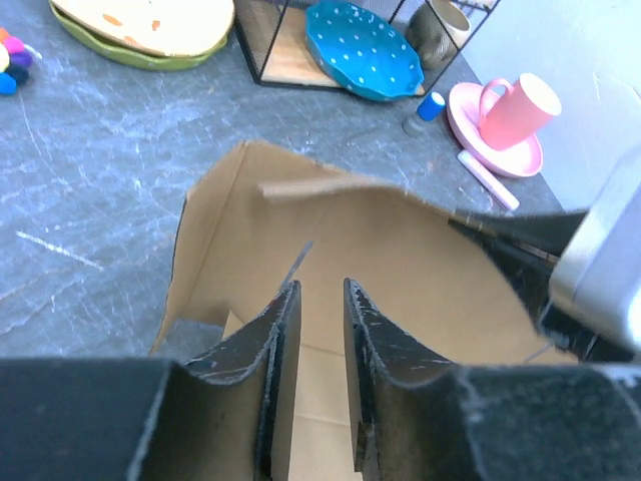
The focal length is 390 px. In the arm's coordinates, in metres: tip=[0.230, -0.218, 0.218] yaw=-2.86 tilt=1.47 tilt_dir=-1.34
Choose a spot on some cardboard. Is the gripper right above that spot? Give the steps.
Cardboard: pixel (265, 200)
Where the gripper would land: (212, 396)
Offset right in the image ≈ -0.010 m, ignoring height (the point only appears right of the landing spot because of the viewpoint)
Offset up in the image ≈ 0.085 m
Image right, in the arm's axes = (cos(yaw), sin(yaw)) = (cos(-2.86), sin(-2.86)) = (-0.961, -0.278)
Image up, in the arm's axes = (-sin(yaw), cos(yaw)) = (0.278, -0.961)
Move = offset right · image right + offset up · image up = -0.010 · (-0.961, -0.278) + 0.085 · (0.278, -0.961) = (0.033, -0.079) m
Target = tip + move = (0.230, -0.218) + (0.033, -0.079) = (0.263, -0.297) m
Length of the move = √(0.033² + (-0.079)²) = 0.086 m
Lined up (within 0.02 m)? 0.086 ≥ 0.02, so no
